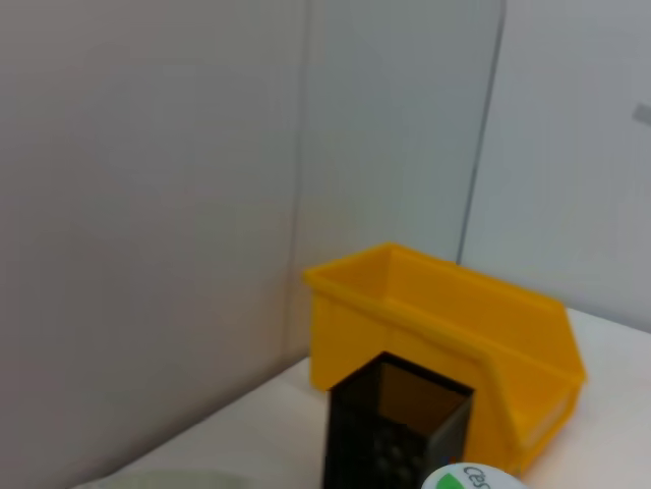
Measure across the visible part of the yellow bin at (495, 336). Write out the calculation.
Actual size ≈ 23.7 cm
Opposite edges: (313, 309), (575, 403)
Size in pixels = √((575 − 313)² + (403 − 309)²) = 278 px
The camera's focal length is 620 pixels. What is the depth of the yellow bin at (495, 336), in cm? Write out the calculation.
Distance = focal length × actual size / size in pixels = 620 × 23.7 / 278 = 52.9 cm
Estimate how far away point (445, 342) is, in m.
0.466
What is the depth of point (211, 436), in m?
0.512
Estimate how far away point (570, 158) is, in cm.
80.3
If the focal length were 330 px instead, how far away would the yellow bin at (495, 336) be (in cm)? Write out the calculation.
Distance = focal length × actual size / size in pixels = 330 × 23.7 / 278 = 28.1 cm
